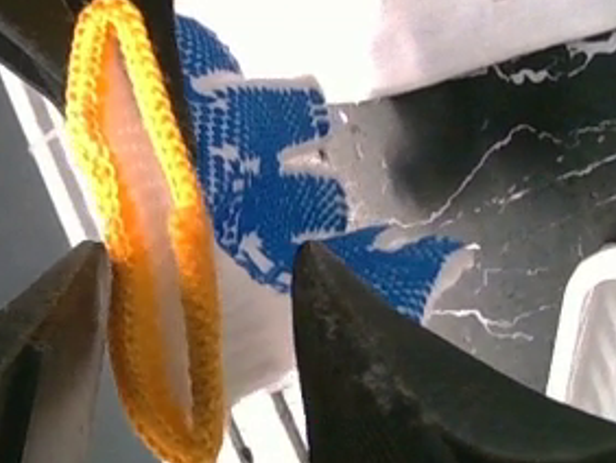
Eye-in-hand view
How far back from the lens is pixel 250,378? 6.6 inches
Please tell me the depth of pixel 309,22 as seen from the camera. 14.7 inches
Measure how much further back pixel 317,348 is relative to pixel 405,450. 1.8 inches
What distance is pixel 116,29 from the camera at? 5.3 inches
